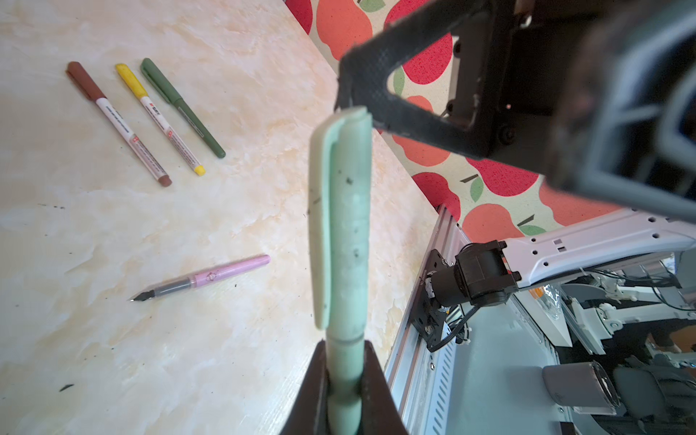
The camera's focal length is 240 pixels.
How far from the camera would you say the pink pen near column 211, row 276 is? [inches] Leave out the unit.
9.3
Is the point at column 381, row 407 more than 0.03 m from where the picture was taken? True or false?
true
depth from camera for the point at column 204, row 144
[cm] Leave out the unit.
30.6
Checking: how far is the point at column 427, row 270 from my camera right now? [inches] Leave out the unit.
19.2
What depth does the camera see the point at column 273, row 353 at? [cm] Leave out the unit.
25.1
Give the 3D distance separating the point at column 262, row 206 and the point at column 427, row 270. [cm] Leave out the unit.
34.3
